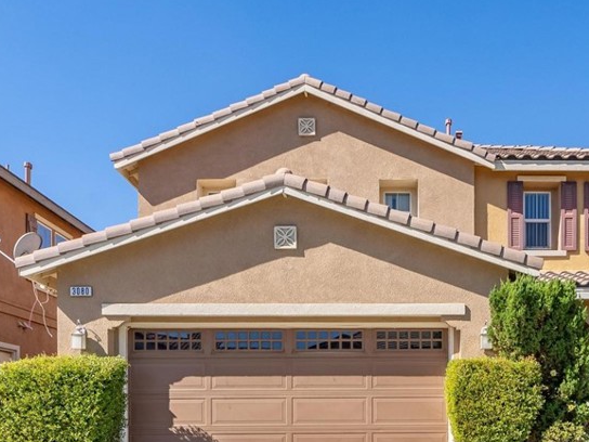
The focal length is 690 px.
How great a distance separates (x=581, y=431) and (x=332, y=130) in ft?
29.0

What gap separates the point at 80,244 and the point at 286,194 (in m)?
3.43

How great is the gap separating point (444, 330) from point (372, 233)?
211cm

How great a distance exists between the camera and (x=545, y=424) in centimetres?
1050

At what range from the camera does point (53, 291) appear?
12894 mm

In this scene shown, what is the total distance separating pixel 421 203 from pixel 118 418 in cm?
818

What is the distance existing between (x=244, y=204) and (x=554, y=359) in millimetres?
5711

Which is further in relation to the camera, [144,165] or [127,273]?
[144,165]

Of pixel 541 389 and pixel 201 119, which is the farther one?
pixel 201 119

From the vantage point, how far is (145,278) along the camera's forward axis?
38.8 feet

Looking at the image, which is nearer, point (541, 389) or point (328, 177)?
point (541, 389)

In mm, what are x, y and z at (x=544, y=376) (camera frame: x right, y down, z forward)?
(4043, 2510, 10640)

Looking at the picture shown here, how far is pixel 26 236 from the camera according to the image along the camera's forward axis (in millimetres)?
13612

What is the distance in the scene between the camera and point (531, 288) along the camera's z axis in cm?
1058

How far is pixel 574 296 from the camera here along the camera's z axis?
1073cm

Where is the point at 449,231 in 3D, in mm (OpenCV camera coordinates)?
(2599, 164, 11320)

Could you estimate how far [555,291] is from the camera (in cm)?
1060

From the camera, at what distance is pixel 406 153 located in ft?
52.6

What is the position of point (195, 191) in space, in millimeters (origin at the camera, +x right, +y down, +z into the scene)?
(-2229, -661, 16253)

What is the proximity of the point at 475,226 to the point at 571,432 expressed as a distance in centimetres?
643

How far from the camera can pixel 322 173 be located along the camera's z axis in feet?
52.8
